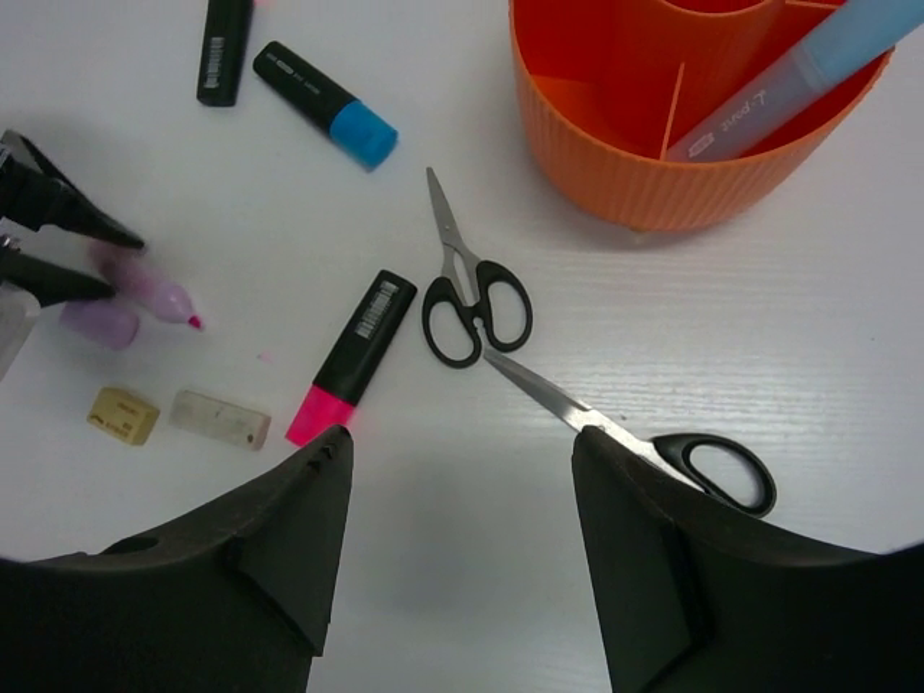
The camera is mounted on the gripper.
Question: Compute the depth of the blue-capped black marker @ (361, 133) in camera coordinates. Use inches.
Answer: 12.5 inches.

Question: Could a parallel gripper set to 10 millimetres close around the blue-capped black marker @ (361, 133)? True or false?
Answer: False.

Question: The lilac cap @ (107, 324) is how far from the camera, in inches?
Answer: 12.7 inches.

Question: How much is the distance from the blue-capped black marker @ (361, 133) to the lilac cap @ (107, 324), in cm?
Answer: 18.2 centimetres.

